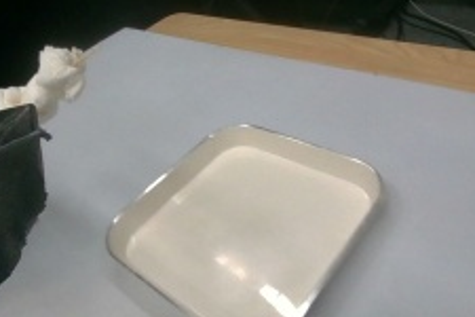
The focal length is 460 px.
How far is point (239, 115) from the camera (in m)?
0.429
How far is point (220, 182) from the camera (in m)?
0.356
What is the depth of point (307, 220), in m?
0.304
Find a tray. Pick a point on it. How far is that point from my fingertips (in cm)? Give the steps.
Where the fingertips would meet: at (255, 123), depth ≈ 11.2 cm
Tray: at (233, 235), depth ≈ 31.0 cm
Forward = object depth - fingertip depth = 31.0 - 11.2 = 19.8 cm
Right of the fingertips ≈ 0.1 cm
Down from the fingertips ≈ 8.7 cm
Distance = √(forward² + right² + down²) = √(19.8² + 0.1² + 8.7²) = 21.6 cm
